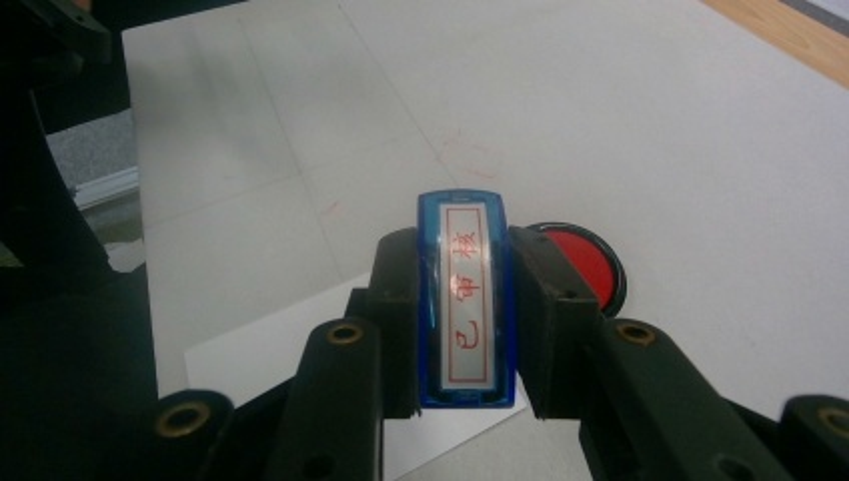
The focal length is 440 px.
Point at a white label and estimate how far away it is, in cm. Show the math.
Pixel: (467, 313)
Opposite edges: (464, 205), (468, 388)
Size in pixels = √((468 − 464)² + (388 − 205)²) = 183 px
True size ≈ 4.1 cm
Distance from the camera = focal length × true size / size in pixels = 440 × 4.1 / 183 = 9.9 cm
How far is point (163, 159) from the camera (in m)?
0.318
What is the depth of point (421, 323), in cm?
9.1
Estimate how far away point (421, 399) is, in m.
0.088
